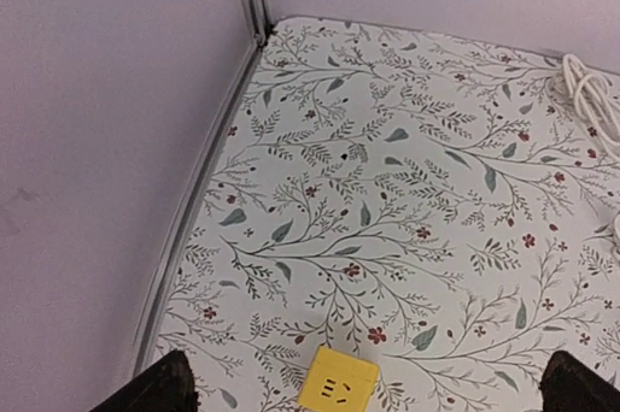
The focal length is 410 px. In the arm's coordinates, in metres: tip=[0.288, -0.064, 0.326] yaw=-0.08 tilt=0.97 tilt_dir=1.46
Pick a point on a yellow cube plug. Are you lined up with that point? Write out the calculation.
Yellow cube plug: pixel (339, 384)
Where the gripper would land if lowered vertically: (354, 387)
Offset right in the picture ~ -0.013 m
Offset up in the picture ~ 0.002 m
Picture right, in the arm's axes = (cos(yaw), sin(yaw)) = (cos(-0.08), sin(-0.08)) = (0.997, -0.080)
Picture up, in the arm's axes = (-sin(yaw), cos(yaw)) = (0.080, 0.997)
Move = offset right * picture right + offset up * picture up = -0.013 * (0.997, -0.080) + 0.002 * (0.080, 0.997) = (-0.013, 0.003) m
Goal = tip + move = (0.288, -0.064) + (-0.013, 0.003) = (0.275, -0.061) m
Distance to move = sqrt((-0.013)**2 + 0.003**2) = 0.013 m
Lined up (within 0.02 m)? 0.013 < 0.02, so yes
